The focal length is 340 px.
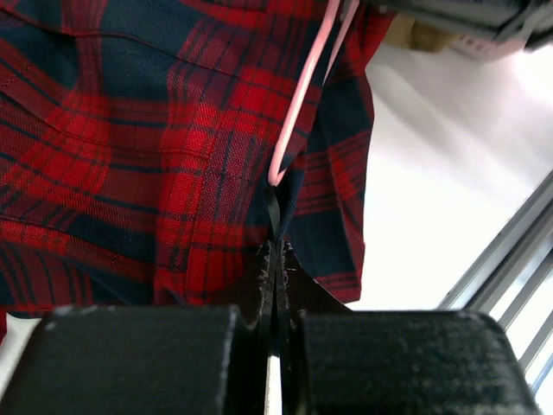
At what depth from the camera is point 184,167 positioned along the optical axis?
163mm

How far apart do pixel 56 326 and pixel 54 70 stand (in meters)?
0.211

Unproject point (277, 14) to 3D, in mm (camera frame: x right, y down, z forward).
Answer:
(-3, -112, 197)

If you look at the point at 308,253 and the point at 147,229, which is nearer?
the point at 147,229

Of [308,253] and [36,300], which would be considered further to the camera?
[308,253]

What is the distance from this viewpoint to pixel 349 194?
0.811ft

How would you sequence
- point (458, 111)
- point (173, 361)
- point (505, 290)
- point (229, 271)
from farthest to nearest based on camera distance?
point (458, 111) → point (505, 290) → point (229, 271) → point (173, 361)

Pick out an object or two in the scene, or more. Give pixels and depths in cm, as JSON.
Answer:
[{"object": "metal rail", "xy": [509, 259], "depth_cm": 28.7}, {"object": "skirt", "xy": [130, 129], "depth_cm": 17.8}]

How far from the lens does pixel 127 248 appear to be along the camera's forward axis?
0.175 metres

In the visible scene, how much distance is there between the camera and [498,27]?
119 mm

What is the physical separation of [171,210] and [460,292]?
0.752 feet

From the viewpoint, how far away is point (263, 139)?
0.170 metres

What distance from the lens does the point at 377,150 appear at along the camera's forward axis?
28.1 centimetres

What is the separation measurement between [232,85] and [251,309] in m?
0.133

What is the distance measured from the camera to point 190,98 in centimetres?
17.2

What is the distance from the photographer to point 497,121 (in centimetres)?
32.6

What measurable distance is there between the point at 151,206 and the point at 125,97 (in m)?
0.060

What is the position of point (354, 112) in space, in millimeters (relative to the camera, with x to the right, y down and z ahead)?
(55, -70, 256)
